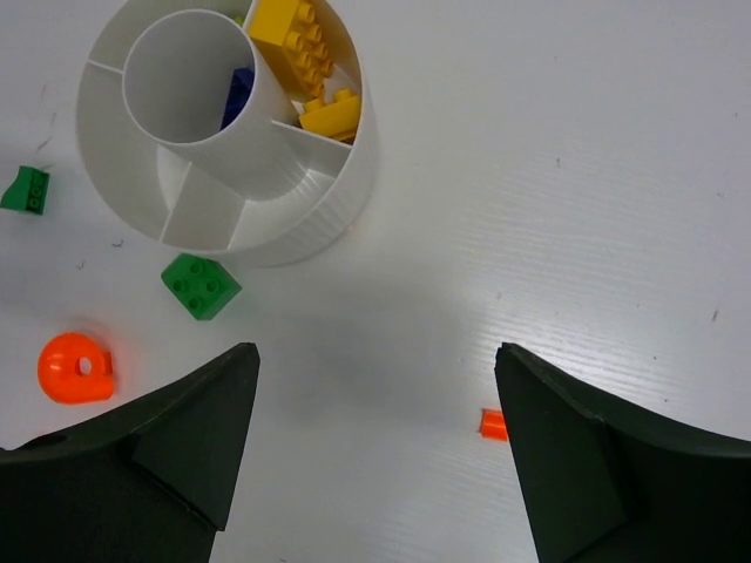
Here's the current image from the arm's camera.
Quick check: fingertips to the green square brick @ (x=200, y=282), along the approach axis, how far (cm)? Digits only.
11.7

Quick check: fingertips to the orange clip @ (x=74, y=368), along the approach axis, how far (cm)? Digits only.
8.4

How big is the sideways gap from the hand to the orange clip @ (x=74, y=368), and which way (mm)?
209 to the left

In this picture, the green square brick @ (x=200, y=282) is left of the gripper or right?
left

